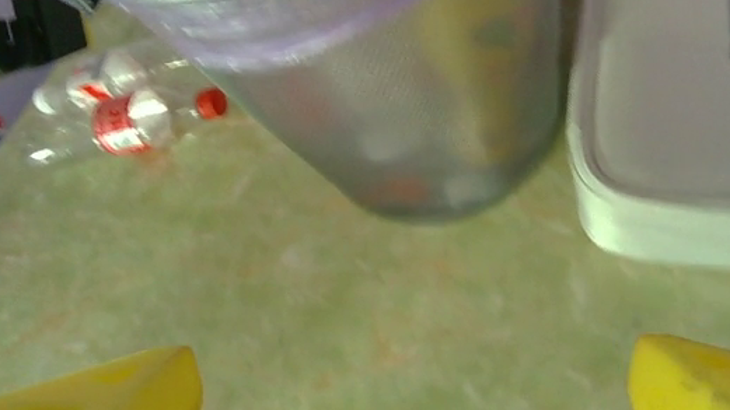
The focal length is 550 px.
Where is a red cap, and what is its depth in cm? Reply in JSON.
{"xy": [210, 102], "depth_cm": 52.8}
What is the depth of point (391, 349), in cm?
39.1
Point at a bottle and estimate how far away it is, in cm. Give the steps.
Pixel: (149, 118)
Edge pixels: (118, 97), (132, 154)
Size in the image = sqrt((132 - 118)^2 + (154 - 97)^2) = 59 px
Real size: about 5.9 cm
Distance from the camera = focal length * real size / size in the image = 550 * 5.9 / 59 = 55.0 cm
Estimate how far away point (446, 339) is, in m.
0.382
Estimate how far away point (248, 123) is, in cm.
55.3
